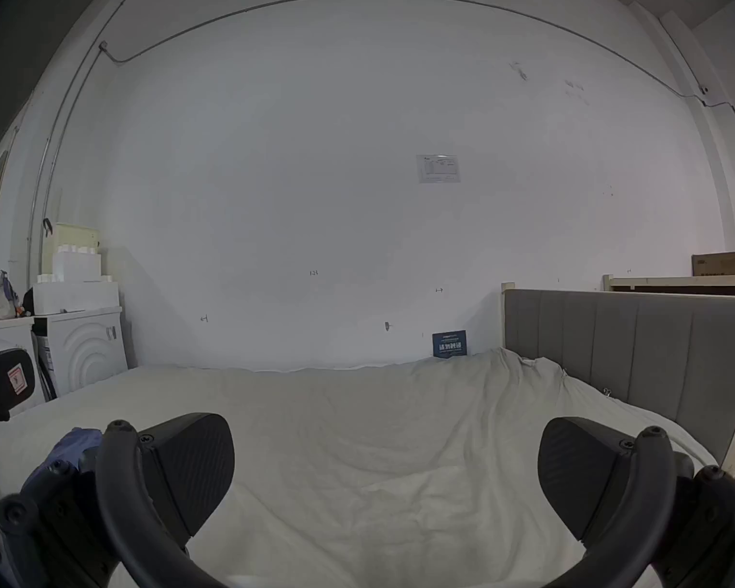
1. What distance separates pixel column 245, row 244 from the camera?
About 1.31 m
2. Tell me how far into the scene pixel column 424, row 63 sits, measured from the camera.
About 1.26 m
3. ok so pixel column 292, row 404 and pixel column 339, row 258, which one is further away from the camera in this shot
Pixel column 339, row 258
